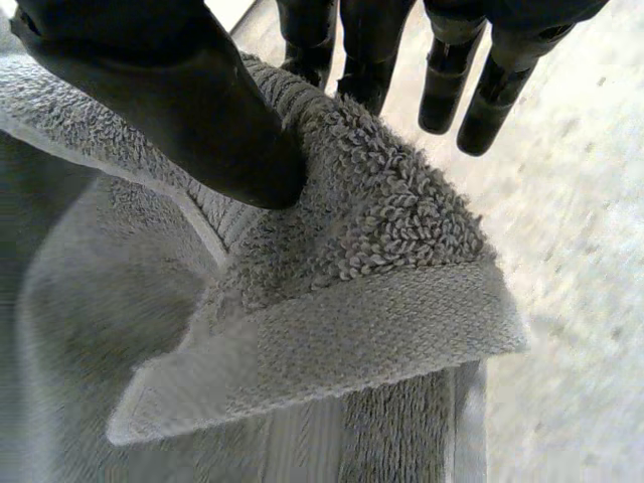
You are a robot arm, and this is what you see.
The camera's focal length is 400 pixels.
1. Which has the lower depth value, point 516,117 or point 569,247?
Point 569,247
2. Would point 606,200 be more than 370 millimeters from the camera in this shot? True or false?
True
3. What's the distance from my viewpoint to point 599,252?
516 millimeters
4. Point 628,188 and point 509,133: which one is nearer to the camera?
Point 628,188
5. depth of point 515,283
539 millimeters
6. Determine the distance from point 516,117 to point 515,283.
273 millimeters
